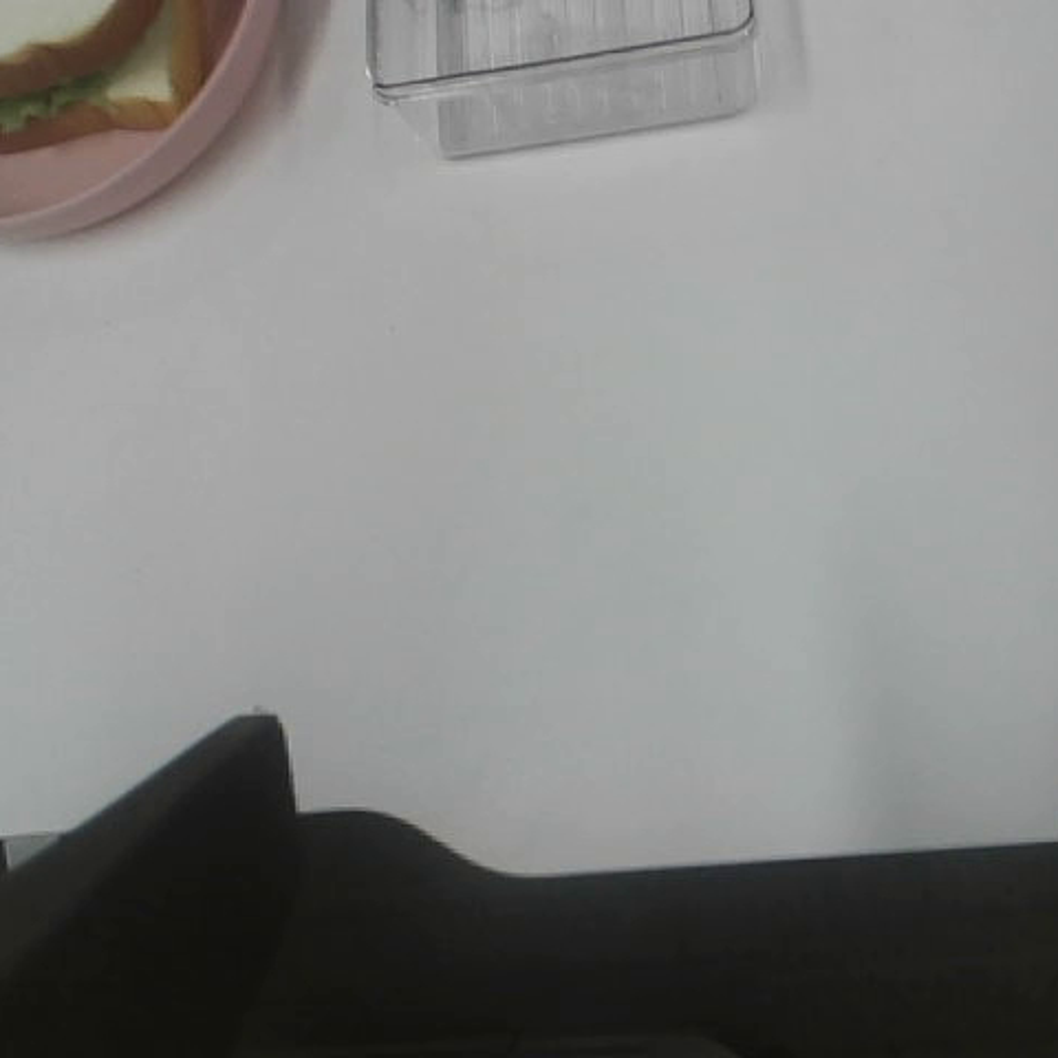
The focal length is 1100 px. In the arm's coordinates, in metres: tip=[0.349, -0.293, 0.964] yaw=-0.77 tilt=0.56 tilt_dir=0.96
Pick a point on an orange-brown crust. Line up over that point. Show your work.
Orange-brown crust: pixel (36, 67)
Going straight down, the gripper lands at: (719, 724)
Error right in the image ≈ -0.245 m
Error up in the image ≈ 0.232 m
Image right, in the arm's axes = (cos(yaw), sin(yaw)) = (cos(-0.77), sin(-0.77)) = (0.718, -0.696)
Image up, in the arm's axes = (-sin(yaw), cos(yaw)) = (0.696, 0.718)
Move = error right · image right + error up · image up = -0.245 · (0.718, -0.696) + 0.232 · (0.696, 0.718) = (-0.014, 0.337) m
Target = tip + move = (0.349, -0.293) + (-0.014, 0.337) = (0.335, 0.044) m
Distance to move = √((-0.014)² + 0.337²) = 0.337 m
Lined up before moving (within 0.02 m)? 0.337 ≥ 0.02, so no
